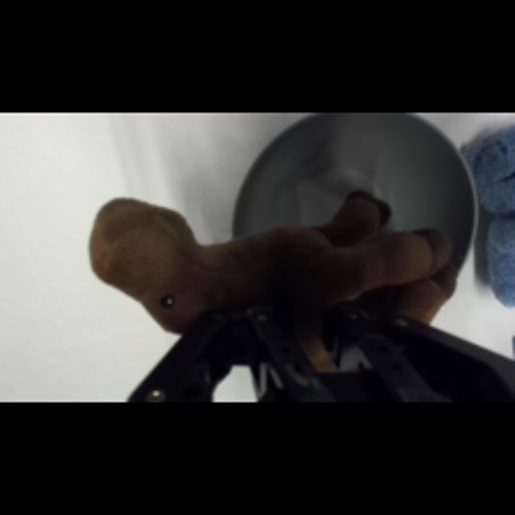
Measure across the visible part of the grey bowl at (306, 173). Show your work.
Real span ≈ 15.2 cm
Edges: (253, 165), (474, 195)
Span in the image = √((474 - 253)² + (195 - 165)²) = 223 px
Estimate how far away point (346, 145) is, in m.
0.22
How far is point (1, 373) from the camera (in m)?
0.34
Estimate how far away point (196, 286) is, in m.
0.12
